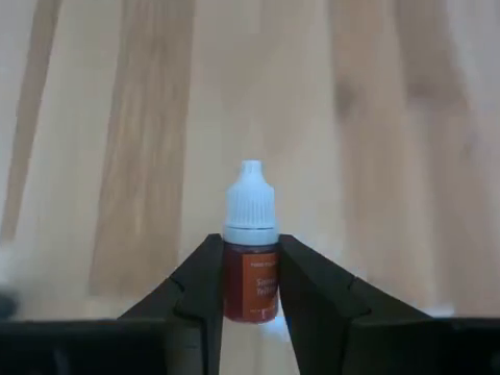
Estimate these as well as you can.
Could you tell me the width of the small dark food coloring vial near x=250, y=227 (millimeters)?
15mm.
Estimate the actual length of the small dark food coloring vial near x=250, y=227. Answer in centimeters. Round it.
5cm.
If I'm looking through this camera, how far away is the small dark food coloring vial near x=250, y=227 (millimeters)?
97mm.
